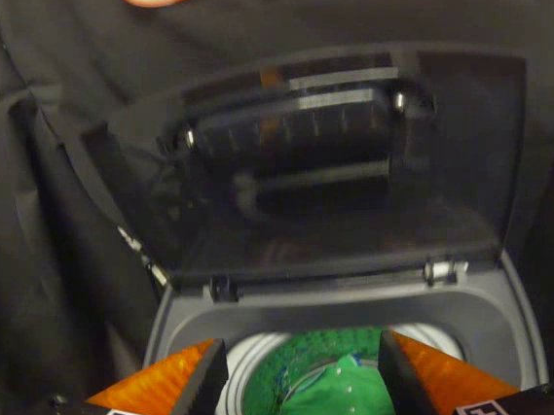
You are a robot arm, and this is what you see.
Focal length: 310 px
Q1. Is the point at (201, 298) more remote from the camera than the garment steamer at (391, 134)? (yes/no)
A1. I can't answer that: there isn't a garment steamer in the photo.

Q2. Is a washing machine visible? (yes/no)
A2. Yes

